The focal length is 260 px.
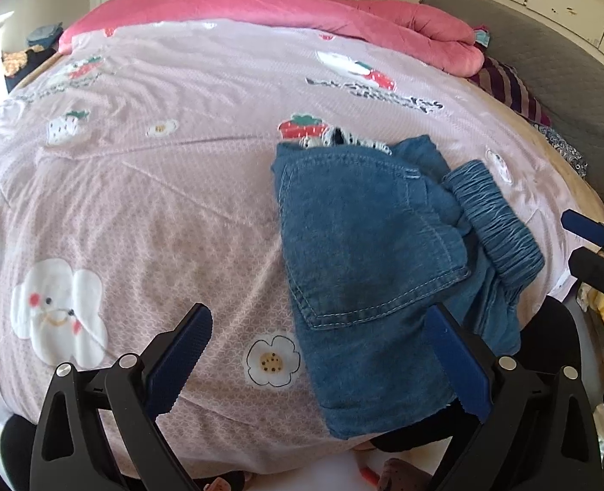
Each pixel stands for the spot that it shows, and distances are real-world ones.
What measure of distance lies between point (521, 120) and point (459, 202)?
38.79 inches

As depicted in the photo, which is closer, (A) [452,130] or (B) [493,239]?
(B) [493,239]

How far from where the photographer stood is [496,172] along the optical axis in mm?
283

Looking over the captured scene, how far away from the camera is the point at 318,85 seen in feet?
1.077

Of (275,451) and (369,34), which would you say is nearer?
(275,451)

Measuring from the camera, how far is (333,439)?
0.435 ft

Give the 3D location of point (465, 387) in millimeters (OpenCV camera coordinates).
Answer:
(53, 48, 66)

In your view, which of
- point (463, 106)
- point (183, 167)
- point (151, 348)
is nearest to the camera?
point (151, 348)

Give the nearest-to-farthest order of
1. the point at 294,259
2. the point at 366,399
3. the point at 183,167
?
the point at 366,399 < the point at 294,259 < the point at 183,167

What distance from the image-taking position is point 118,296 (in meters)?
0.129

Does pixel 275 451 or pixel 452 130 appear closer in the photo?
pixel 275 451

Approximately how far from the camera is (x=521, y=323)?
0.187 m

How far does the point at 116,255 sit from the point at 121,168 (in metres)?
0.089

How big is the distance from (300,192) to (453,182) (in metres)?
0.106

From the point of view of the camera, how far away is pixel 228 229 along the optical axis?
169 mm

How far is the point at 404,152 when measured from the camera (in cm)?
20.8

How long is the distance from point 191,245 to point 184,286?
2.7cm

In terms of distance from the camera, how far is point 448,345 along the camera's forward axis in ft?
0.271

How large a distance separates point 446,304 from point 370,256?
0.151 ft

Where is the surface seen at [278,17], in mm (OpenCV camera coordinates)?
(-71, -587, 493)

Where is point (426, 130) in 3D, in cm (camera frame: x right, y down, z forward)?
(17.3, -16.1, 31.5)

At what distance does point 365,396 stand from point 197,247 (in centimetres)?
12.7

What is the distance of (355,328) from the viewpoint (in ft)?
0.383
